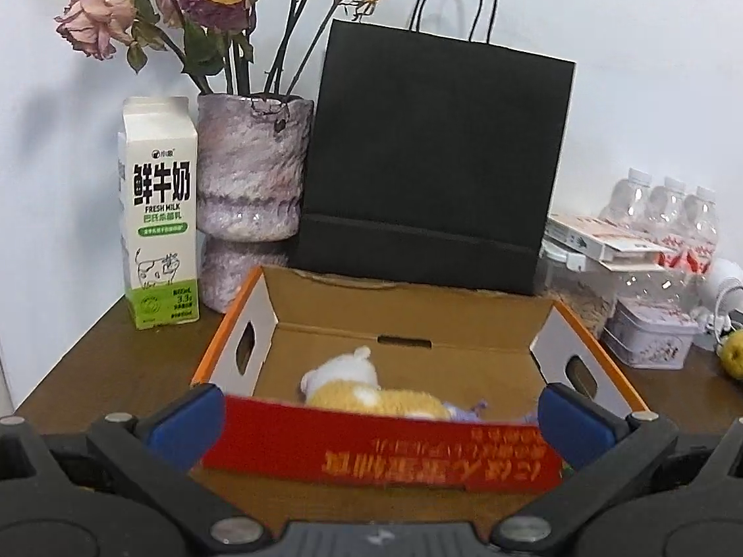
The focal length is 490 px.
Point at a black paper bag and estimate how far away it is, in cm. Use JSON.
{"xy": [431, 170], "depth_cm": 48.1}
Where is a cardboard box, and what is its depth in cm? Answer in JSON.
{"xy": [377, 463], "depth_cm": 30.5}
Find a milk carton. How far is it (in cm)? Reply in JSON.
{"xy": [161, 216], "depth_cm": 43.9}
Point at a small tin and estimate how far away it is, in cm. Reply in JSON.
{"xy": [652, 338], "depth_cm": 52.0}
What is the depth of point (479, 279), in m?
0.512
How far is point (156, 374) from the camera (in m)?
0.400
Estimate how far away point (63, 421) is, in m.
0.314
